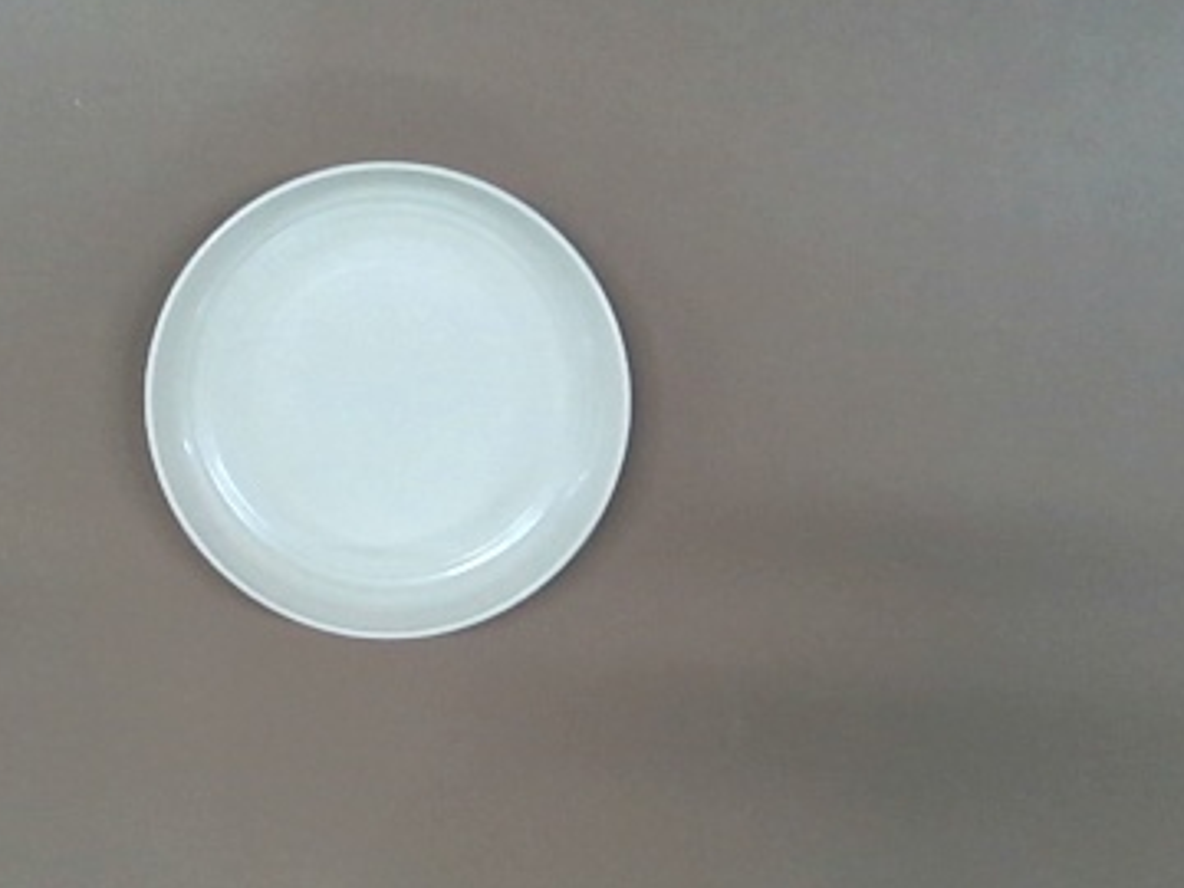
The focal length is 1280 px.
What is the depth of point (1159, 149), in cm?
51.8
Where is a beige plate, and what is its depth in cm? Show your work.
Position in the image: (389, 402)
Opposite edges: (146, 401), (633, 401)
Size in pixels = 633 − 146 = 487 px
True size ≈ 20.0 cm
Depth = focal length × true size / size in pixels = 1280 × 20.0 / 487 = 52.6 cm
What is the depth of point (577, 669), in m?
0.574
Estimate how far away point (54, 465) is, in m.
0.556
